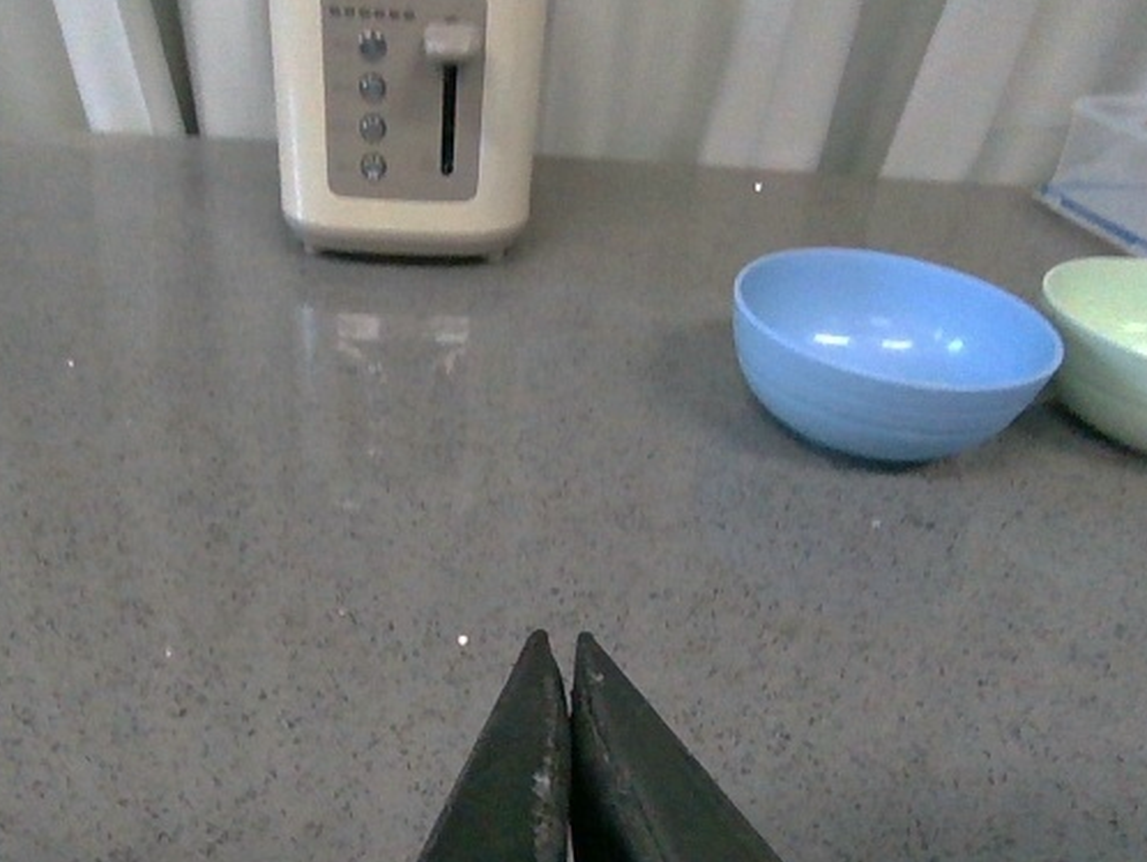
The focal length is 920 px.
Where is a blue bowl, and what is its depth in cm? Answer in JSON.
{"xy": [901, 390], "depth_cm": 35.2}
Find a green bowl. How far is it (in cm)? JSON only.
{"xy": [1145, 367], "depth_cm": 38.4}
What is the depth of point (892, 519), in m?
0.38
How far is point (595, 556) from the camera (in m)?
0.35
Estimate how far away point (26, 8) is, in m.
0.77
